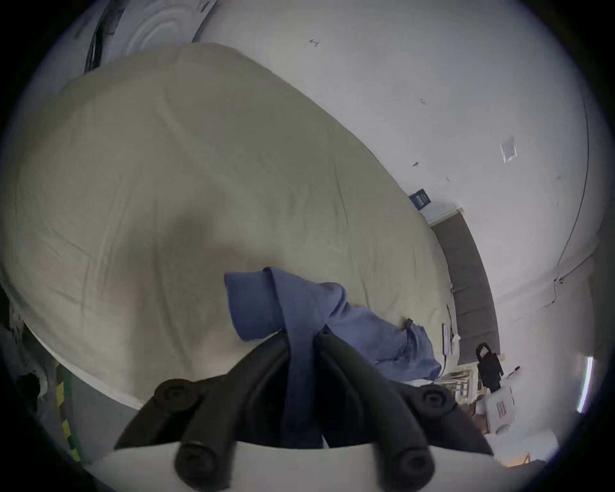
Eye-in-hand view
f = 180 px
Query: Give me the range from the camera to point (343, 192). I need it in cm.
Result: Around 47.3 cm
Query: what depth is point (442, 360) at
I need it in cm.
Result: Around 59.6 cm
Query: Which object, point (239, 257) or point (226, 362), has more distance to the camera?
Result: Point (239, 257)
Query: How far is point (271, 350) from me, looking through this camera? I need it in cm.
Result: Around 7.7 cm
Query: Say the depth of point (362, 110). I need it in cm.
Result: Around 81.3 cm
Query: Camera-to-point (221, 141) range? I need it in cm.
Result: Around 26.8 cm
